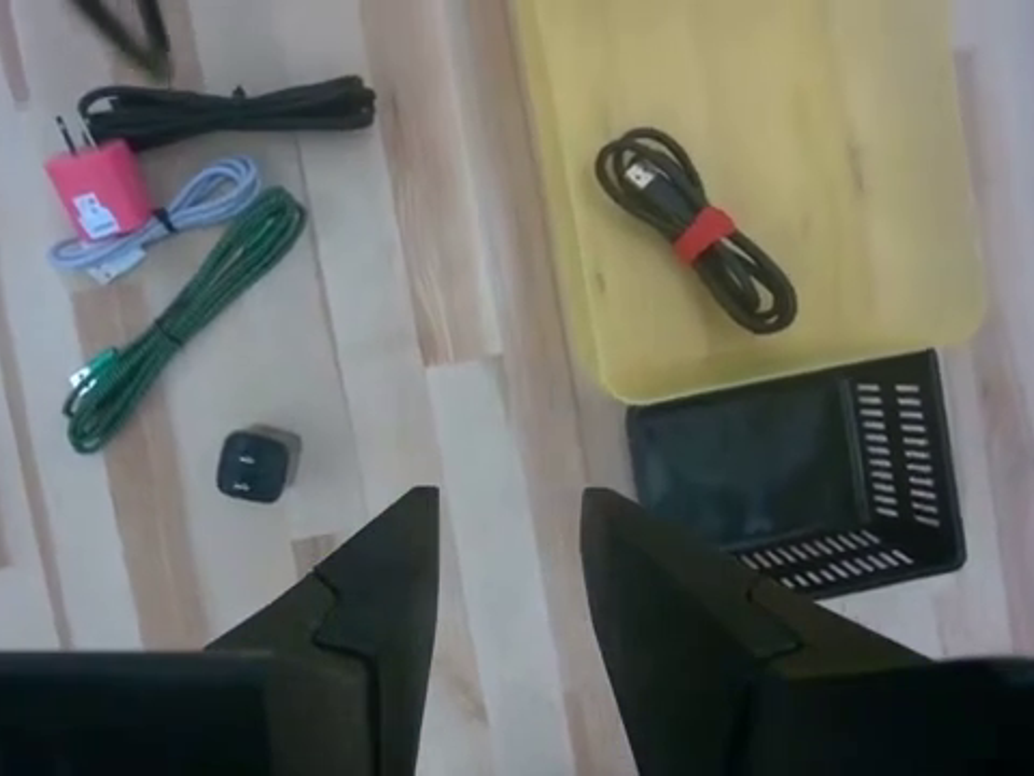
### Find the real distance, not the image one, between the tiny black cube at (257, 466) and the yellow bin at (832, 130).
35.4 centimetres

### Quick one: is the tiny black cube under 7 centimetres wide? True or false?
true

